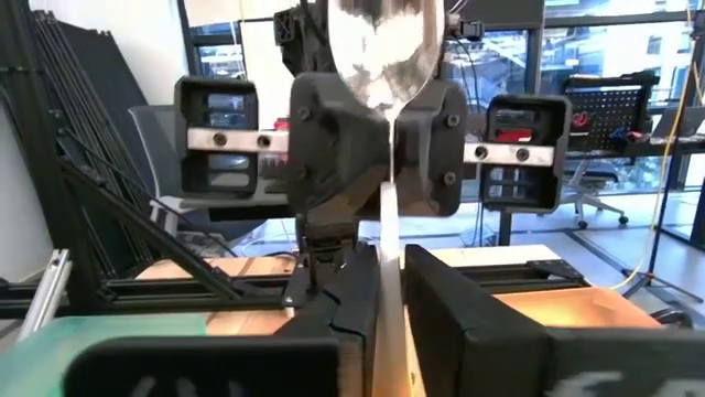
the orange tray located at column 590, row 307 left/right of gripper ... Right
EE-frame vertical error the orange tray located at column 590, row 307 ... Down by 21 cm
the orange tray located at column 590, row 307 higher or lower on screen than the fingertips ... Lower
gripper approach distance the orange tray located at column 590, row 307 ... 25 cm
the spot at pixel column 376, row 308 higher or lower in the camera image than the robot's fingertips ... Lower
